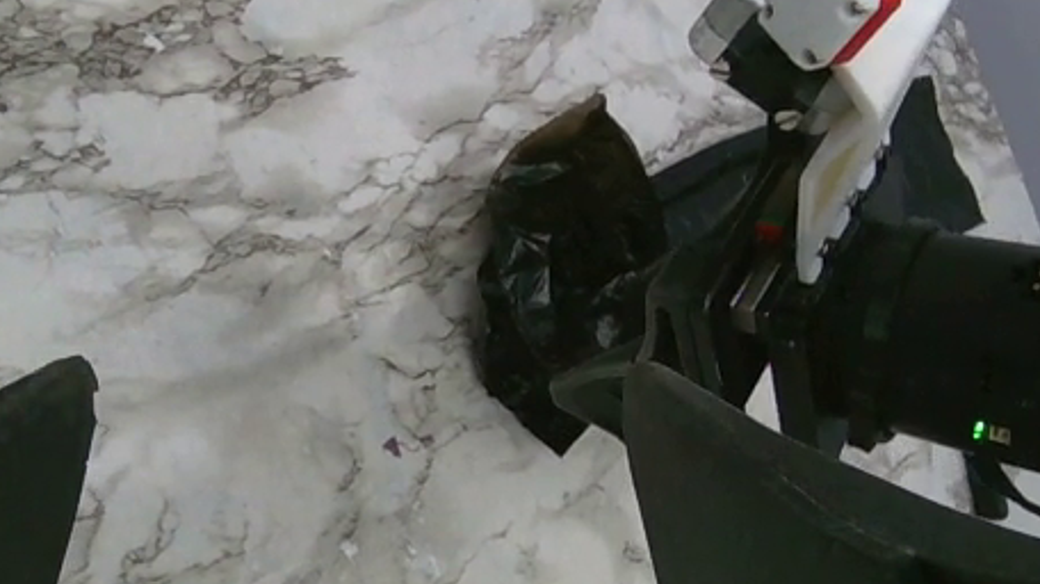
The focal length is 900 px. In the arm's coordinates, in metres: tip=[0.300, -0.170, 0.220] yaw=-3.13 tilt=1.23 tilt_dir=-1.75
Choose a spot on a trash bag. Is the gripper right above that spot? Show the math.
Trash bag: pixel (585, 224)
Going straight down, the gripper lands at: (114, 475)
Gap right in the image ≈ 0.183 m
Gap up in the image ≈ 0.111 m
Image right, in the arm's axes = (cos(yaw), sin(yaw)) = (cos(-3.13), sin(-3.13)) = (-1.000, -0.012)
Image up, in the arm's axes = (-sin(yaw), cos(yaw)) = (0.012, -1.000)
Move = gap right × image right + gap up × image up = 0.183 × (-1.000, -0.012) + 0.111 × (0.012, -1.000) = (-0.182, -0.113) m
Goal = tip + move = (0.300, -0.170) + (-0.182, -0.113) = (0.118, -0.283) m
Length of the move = √((-0.182)² + (-0.113)²) = 0.214 m
Lined up (within 0.02 m)? 0.214 ≥ 0.02, so no
